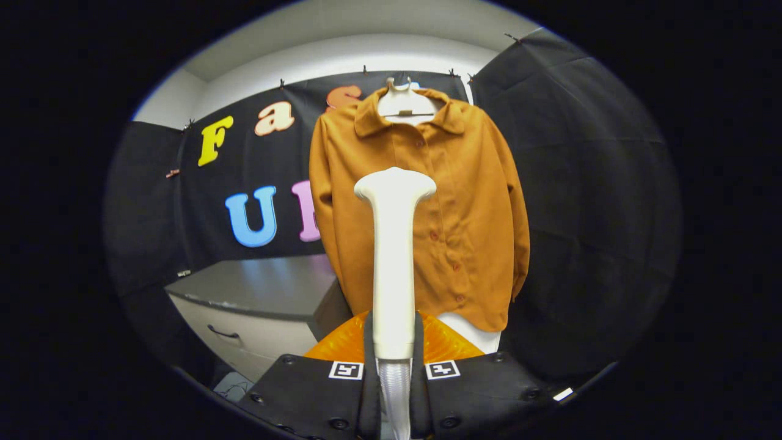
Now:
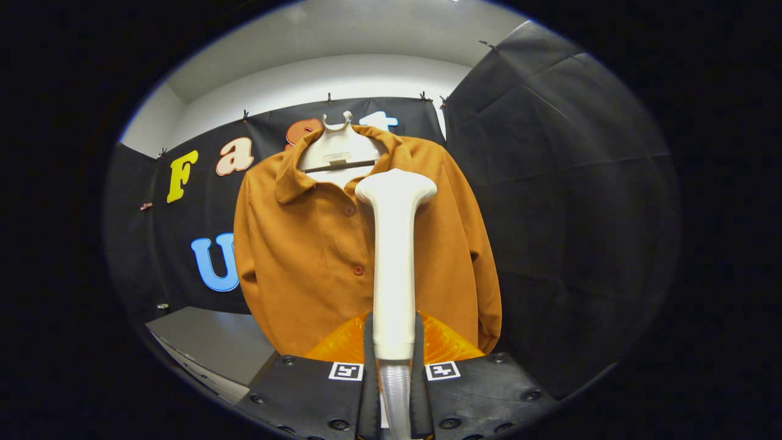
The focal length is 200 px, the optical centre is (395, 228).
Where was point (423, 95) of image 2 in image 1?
[451, 72]
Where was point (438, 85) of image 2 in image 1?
[465, 64]
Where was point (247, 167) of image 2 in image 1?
[289, 125]
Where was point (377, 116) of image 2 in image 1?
[411, 86]
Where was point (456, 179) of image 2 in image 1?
[495, 136]
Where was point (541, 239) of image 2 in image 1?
[559, 199]
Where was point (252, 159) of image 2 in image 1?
[292, 119]
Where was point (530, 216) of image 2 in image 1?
[550, 178]
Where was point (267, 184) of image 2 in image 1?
[344, 124]
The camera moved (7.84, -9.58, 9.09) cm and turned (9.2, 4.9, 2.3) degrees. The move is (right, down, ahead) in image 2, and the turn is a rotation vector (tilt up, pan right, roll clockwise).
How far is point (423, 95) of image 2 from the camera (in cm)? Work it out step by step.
In image 1: (451, 72)
Lens distortion: too large to triangulate
Depth by eye ≈ 103.0 cm
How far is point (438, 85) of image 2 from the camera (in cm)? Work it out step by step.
In image 1: (465, 64)
Lens distortion: too large to triangulate
Depth by eye ≈ 107.2 cm
